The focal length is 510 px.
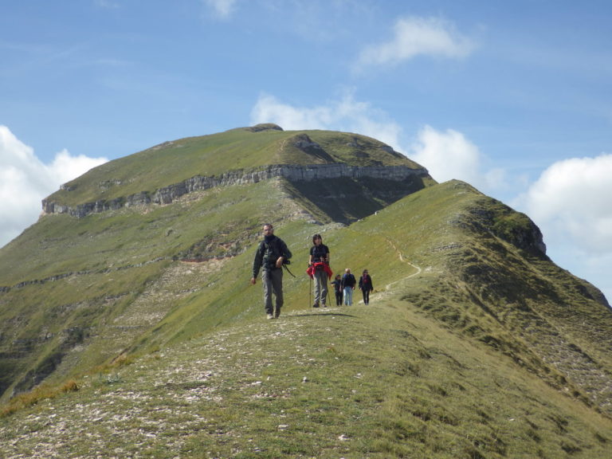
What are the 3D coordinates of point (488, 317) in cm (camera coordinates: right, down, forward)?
(1471, 708, 4078)

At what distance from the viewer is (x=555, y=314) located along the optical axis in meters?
49.7

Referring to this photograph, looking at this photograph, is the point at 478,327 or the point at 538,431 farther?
the point at 478,327

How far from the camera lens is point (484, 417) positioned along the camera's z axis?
1684 cm

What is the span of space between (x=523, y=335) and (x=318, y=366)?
3139 centimetres

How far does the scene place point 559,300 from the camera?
5284cm

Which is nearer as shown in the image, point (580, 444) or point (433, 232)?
point (580, 444)

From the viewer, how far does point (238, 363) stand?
1669 centimetres

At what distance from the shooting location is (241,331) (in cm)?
2248

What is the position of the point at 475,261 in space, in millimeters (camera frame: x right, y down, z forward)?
(17365, 3310, 52000)

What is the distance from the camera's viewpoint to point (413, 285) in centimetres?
4206

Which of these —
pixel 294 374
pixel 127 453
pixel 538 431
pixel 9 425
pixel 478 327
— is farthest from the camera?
pixel 478 327

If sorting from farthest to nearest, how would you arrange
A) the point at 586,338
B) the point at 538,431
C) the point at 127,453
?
the point at 586,338, the point at 538,431, the point at 127,453

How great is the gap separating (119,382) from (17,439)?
12.8ft

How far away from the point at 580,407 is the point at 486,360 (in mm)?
6549

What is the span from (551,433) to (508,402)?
2021 mm

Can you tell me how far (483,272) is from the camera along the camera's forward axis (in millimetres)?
50688

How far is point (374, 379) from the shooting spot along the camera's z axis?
15945 mm

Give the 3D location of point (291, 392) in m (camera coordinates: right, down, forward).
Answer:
(-0.40, 4.46, 13.88)

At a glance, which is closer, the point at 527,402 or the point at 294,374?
the point at 294,374

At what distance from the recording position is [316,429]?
11.8 m

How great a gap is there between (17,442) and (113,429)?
2200 mm

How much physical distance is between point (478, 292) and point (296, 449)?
3925cm
